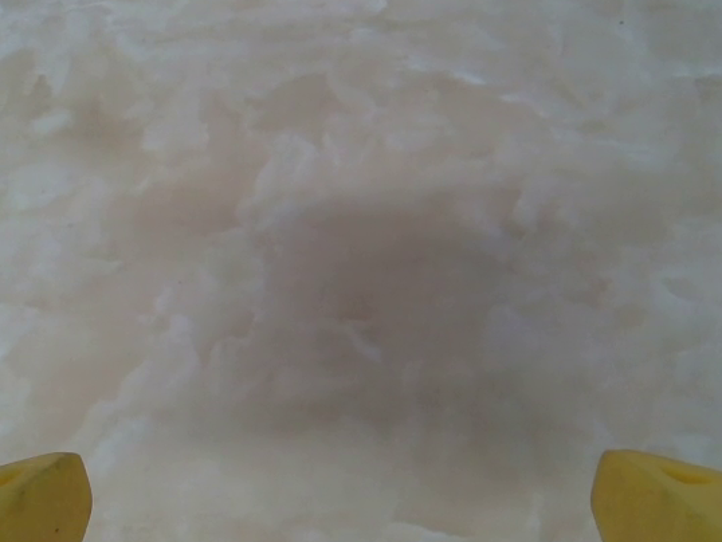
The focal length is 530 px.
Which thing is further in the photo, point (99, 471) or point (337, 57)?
point (337, 57)

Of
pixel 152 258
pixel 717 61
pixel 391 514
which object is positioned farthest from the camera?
pixel 717 61

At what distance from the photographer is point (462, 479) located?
0.166 m

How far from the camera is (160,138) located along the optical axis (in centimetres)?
21.3

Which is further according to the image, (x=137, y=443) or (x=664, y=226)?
(x=664, y=226)

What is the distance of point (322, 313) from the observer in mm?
186

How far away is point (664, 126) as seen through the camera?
8.47 inches

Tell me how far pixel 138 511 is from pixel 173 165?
12.7 cm

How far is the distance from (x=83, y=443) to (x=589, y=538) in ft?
0.536

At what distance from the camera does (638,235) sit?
19.8 cm

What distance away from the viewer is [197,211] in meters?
0.201

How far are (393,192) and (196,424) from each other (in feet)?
0.361

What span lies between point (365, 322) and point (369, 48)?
123 mm

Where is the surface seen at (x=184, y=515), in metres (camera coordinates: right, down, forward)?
(-0.056, 0.077, 0.162)

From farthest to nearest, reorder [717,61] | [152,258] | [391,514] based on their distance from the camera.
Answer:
[717,61] → [152,258] → [391,514]

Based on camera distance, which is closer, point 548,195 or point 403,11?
point 548,195

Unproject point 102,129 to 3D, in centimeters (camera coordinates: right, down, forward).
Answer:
(-10.8, -5.9, 21.5)

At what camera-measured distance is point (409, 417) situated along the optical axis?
0.173 metres

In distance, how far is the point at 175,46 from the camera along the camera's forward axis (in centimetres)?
23.1

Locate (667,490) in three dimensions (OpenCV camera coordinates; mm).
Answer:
(43, 31, 75)

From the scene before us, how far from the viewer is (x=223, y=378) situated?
178mm

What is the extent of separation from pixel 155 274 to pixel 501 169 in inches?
5.41

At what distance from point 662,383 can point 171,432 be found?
0.537 ft
